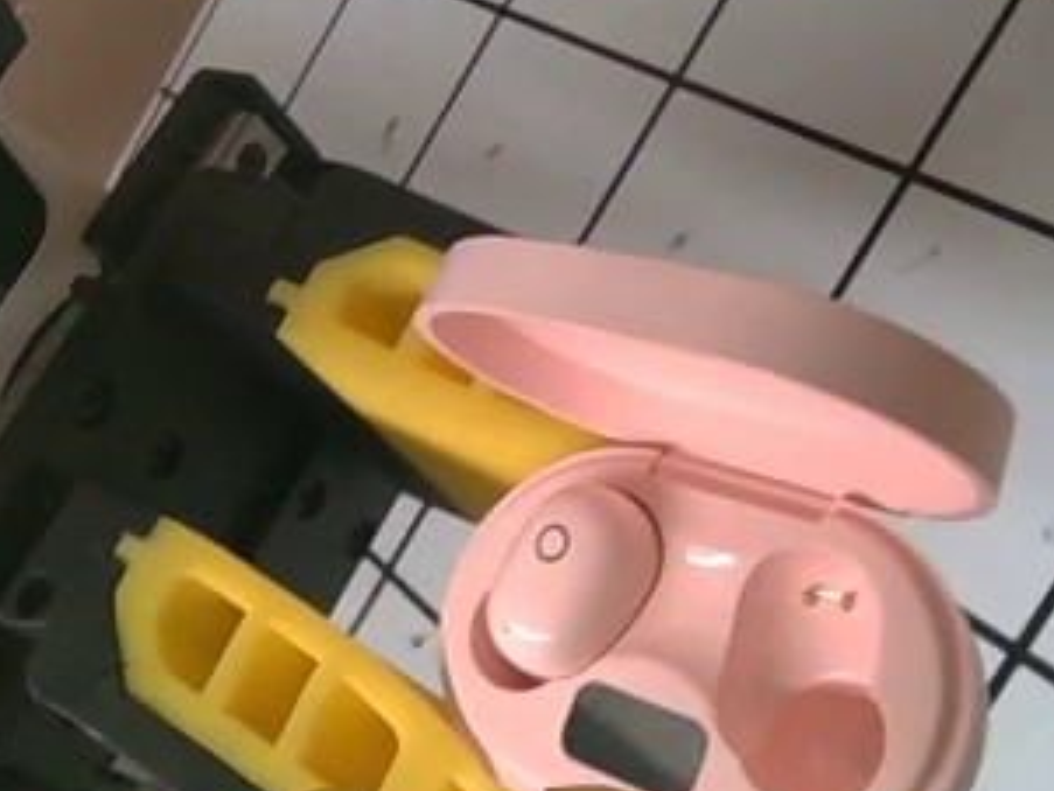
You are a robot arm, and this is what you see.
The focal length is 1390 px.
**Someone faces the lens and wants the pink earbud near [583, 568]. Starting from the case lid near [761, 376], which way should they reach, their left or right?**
Right.

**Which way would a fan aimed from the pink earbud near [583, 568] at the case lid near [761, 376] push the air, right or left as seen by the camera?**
Right.

